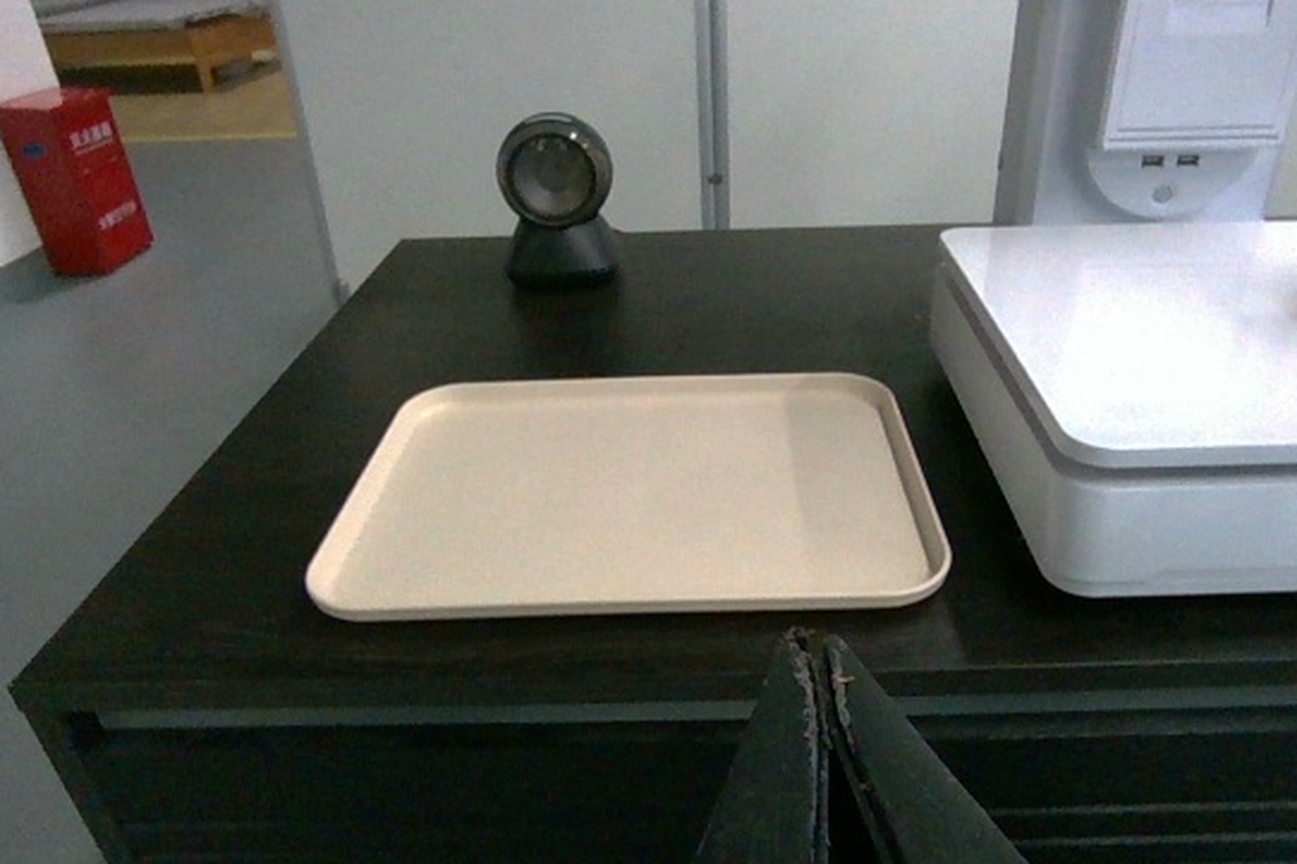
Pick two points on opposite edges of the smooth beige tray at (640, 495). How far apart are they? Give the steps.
True size ≈ 30.3 cm
Opposite edges: (346, 503), (925, 488)
Size in pixels = sqrt((925 - 346)^2 + (503 - 488)^2) = 579 px
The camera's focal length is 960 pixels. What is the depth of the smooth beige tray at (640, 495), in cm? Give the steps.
Distance = focal length * true size / size in pixels = 960 * 30.3 / 579 = 50.2 cm
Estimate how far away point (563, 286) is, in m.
0.785
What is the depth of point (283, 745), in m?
0.425
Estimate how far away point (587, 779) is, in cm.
42.9
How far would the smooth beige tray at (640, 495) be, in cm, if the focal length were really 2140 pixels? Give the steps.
Distance = focal length * true size / size in pixels = 2140 * 30.3 / 579 = 112.0 cm
